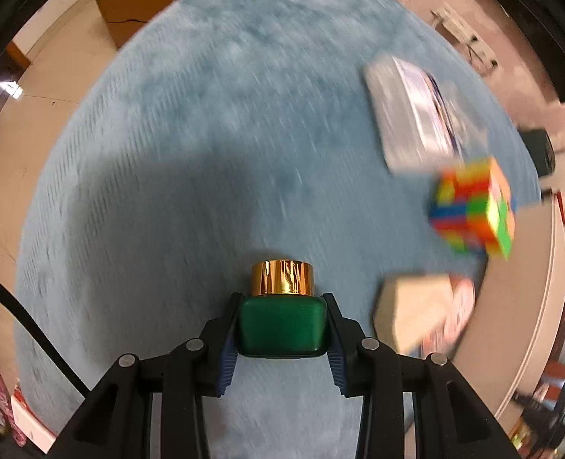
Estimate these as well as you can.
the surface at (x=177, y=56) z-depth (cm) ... 12.4
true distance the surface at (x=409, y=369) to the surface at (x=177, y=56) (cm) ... 22.2
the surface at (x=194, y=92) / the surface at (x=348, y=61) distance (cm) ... 12.7
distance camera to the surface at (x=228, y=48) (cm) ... 13.3
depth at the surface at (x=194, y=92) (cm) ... 12.7
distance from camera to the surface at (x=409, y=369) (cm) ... 6.1
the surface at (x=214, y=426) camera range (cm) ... 11.7
